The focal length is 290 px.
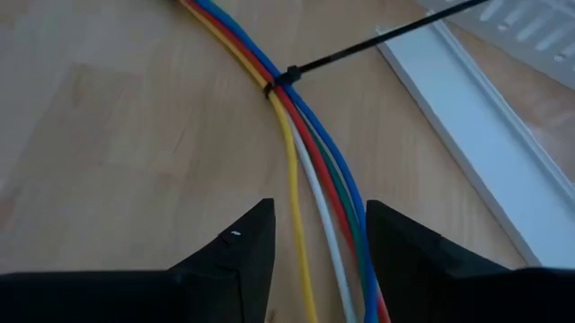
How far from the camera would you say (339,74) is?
194 mm

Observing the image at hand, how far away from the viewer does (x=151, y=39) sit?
18.8 centimetres

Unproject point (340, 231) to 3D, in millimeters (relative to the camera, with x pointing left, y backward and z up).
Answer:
(-26, -156, -37)

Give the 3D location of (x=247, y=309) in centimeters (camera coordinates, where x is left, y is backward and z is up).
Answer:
(1.0, -6.6, -3.4)

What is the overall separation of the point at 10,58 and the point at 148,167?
0.370ft

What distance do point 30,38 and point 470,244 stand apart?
292 millimetres

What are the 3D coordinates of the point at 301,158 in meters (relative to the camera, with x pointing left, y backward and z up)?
(-0.005, -0.169, 0.002)

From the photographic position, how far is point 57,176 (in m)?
0.15

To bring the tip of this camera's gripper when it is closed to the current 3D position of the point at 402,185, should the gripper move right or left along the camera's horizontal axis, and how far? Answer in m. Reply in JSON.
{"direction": "right", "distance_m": 0.055}

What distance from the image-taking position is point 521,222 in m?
0.17

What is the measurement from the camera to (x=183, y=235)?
5.77 inches

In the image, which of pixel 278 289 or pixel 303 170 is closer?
pixel 278 289

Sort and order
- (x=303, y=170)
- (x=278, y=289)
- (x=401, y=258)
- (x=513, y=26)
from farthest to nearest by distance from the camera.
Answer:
(x=513, y=26) → (x=303, y=170) → (x=278, y=289) → (x=401, y=258)

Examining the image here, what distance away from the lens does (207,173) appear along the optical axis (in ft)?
0.53

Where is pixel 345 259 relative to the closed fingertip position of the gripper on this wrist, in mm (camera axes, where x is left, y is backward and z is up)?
(-17, -42, -32)

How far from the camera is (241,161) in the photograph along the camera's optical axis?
0.17m

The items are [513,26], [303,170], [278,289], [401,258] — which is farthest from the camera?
[513,26]

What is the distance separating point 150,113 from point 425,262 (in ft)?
0.53

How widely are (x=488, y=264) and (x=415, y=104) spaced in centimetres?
15.0

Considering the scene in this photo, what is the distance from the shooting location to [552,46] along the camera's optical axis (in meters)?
0.20

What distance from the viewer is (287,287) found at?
0.468ft

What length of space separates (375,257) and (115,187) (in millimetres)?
135

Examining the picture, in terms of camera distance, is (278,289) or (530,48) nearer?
(278,289)

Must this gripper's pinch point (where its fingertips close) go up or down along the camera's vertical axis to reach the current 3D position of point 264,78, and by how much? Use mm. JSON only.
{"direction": "up", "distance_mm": 71}

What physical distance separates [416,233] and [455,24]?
0.21m

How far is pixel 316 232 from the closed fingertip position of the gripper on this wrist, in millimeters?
49
